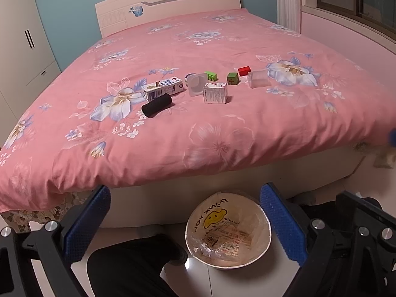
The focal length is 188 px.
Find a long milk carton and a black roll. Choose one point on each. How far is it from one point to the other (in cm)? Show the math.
Long milk carton: pixel (163, 88), depth ≈ 53.4 cm
Black roll: pixel (156, 105), depth ≈ 48.6 cm
Offset in the image plane ≈ 6.0 cm
Depth offset = 53.4 − 48.6 = 4.8 cm
Straight-line distance = √(offset in the image plane² + depth offset²) = √(6.0² + 4.8²) = 7.7 cm
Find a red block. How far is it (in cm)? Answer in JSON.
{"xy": [244, 70], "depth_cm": 57.3}
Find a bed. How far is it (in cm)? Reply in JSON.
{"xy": [215, 145], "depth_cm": 37.9}
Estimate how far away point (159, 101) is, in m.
0.492
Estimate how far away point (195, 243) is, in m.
0.426
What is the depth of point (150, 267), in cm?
33.9
